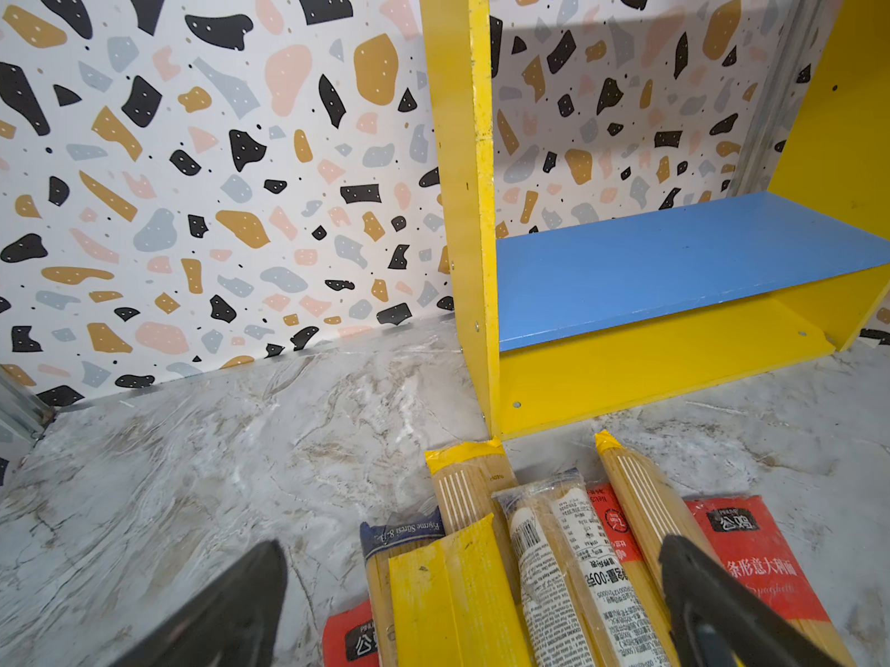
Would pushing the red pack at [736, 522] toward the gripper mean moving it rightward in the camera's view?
No
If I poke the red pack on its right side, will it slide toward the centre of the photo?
Yes
